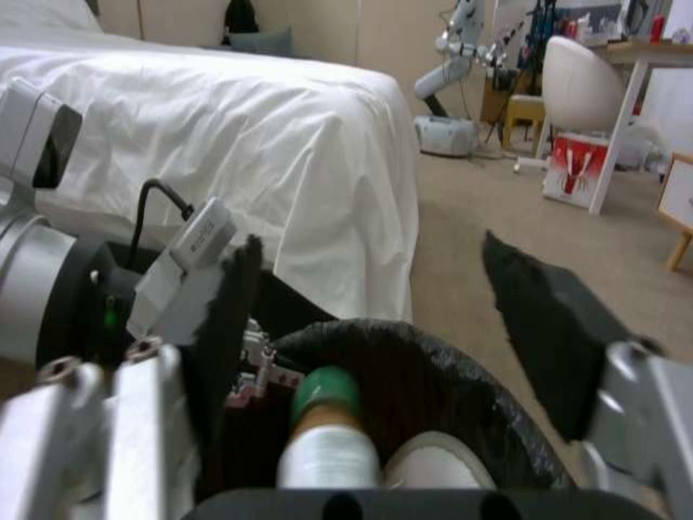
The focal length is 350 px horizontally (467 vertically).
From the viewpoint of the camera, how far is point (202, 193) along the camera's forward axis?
533 mm

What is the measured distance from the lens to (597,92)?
7.730ft

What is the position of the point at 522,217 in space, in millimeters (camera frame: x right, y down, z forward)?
(995, -186, 2009)

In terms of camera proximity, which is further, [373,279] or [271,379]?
[373,279]

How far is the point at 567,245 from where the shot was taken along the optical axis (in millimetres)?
1722

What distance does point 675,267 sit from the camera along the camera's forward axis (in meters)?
1.571

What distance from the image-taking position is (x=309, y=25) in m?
3.700

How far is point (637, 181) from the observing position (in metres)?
2.857

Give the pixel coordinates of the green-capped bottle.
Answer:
[327, 433]

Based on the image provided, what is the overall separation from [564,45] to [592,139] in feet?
2.265

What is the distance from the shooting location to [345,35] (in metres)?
3.654

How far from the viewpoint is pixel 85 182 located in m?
0.568

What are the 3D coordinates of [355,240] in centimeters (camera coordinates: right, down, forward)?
(1.1, -2.2, 53.5)

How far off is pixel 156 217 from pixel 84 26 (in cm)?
195.2

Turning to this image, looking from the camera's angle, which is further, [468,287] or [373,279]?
[468,287]

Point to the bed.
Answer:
[216,130]

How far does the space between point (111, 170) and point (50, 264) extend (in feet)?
1.337

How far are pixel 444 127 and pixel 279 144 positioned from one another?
9.288 feet

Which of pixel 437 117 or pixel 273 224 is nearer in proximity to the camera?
pixel 273 224
